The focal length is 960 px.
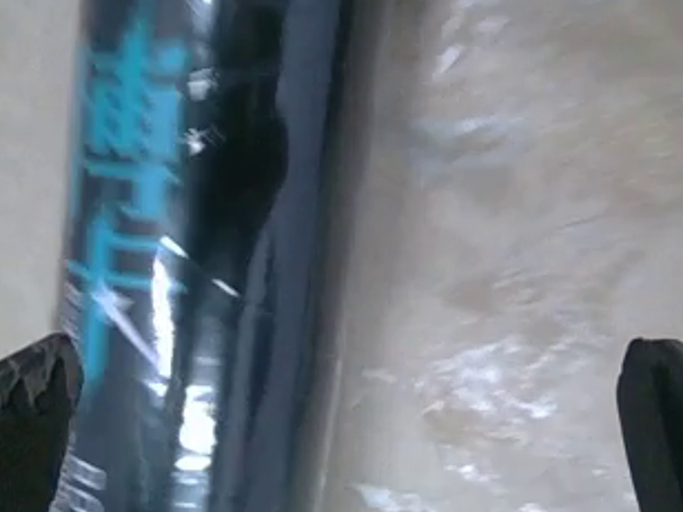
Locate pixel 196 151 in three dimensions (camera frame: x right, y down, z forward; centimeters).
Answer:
(-2.7, -2.0, 18.0)

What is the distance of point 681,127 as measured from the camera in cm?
23.0

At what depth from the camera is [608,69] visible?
0.23 m

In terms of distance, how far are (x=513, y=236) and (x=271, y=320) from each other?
78mm

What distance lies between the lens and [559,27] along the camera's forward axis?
0.752 feet

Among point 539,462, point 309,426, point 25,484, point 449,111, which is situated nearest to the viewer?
point 25,484

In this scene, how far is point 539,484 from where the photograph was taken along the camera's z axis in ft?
0.86

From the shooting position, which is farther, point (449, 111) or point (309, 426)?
point (449, 111)

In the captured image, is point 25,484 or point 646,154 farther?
point 646,154

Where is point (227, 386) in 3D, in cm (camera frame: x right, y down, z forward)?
(-2.2, 2.6, 19.6)

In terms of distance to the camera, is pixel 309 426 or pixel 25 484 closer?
pixel 25 484

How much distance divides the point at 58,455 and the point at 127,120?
67mm

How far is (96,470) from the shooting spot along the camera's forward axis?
201 mm

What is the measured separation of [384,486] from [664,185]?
4.42 inches

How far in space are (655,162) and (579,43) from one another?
0.117 feet

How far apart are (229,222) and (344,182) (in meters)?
0.03

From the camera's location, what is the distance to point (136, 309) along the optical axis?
0.623 ft

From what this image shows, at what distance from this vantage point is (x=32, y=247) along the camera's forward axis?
0.27 m

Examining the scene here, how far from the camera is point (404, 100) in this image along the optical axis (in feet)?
0.79

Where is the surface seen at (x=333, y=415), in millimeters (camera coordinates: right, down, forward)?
(-1, 43, 264)

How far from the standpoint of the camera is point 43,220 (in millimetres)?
265

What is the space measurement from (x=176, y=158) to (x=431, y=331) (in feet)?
0.33

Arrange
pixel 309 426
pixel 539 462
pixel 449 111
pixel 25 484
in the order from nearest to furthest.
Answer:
pixel 25 484
pixel 309 426
pixel 449 111
pixel 539 462
